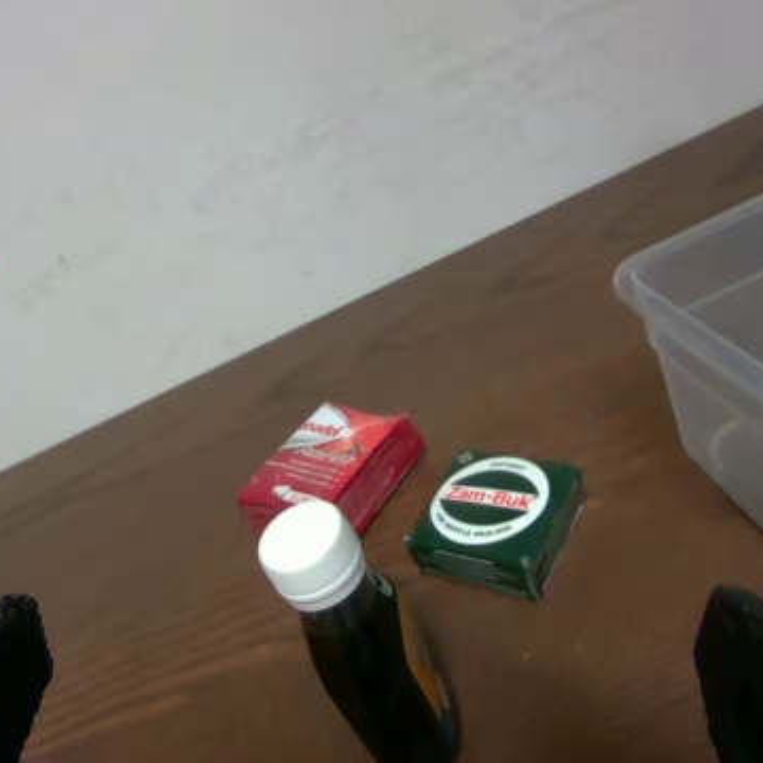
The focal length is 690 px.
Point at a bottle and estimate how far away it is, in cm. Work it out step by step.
Location: (371, 649)
Edge pixels: (314, 663), (412, 613)
Span in the image = sqrt((412 - 314)^2 + (663 - 613)^2) = 110 px
Physical span: about 3.7 cm
Depth = focal length * physical span / span in the image = 690 * 3.7 / 110 = 23.2 cm
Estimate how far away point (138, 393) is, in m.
0.653
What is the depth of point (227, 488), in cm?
47.3
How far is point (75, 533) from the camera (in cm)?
50.7
